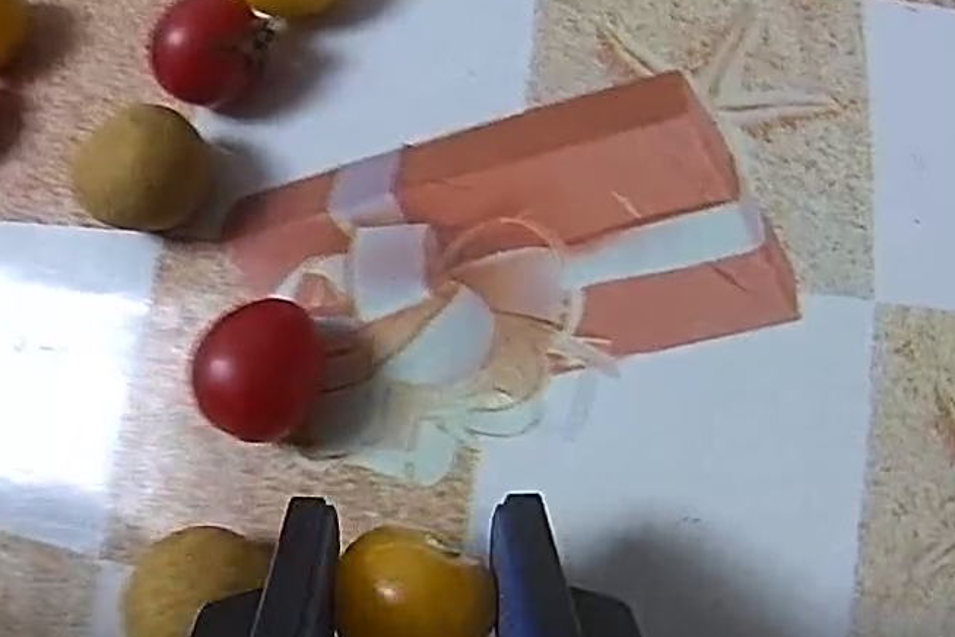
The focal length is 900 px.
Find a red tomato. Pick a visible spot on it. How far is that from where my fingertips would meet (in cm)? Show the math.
Where the fingertips would meet: at (416, 548), depth ~ 12.9 cm
Red tomato: at (256, 374), depth ~ 14.2 cm
Forward = object depth - fingertip depth = 14.2 - 12.9 = 1.3 cm
Right of the fingertips ~ -2.6 cm
Down from the fingertips ~ -2.5 cm
Straight-line distance = sqrt(forward**2 + right**2 + down**2) = sqrt(1.3**2 + (-2.6)**2 + (-2.5)**2) = 3.8 cm
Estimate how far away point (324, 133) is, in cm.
17.1
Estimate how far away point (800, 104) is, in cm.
15.4
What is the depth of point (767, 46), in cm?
15.8
